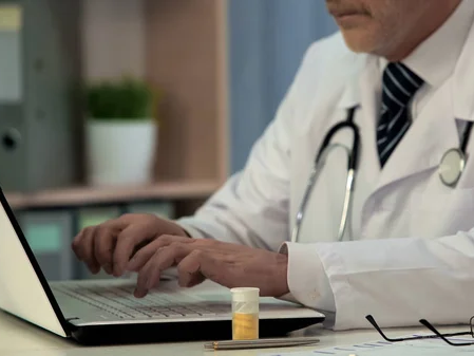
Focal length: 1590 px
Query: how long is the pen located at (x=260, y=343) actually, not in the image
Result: Approximately 0.12 meters.
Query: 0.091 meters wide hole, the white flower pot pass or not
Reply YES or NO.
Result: NO.
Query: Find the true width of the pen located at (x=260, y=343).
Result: Approximately 0.01 meters.
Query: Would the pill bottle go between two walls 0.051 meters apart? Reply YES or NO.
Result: YES.
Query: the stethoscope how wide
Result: Approximately 0.19 meters.
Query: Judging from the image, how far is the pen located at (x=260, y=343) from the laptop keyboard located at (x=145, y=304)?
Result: Approximately 0.25 meters.
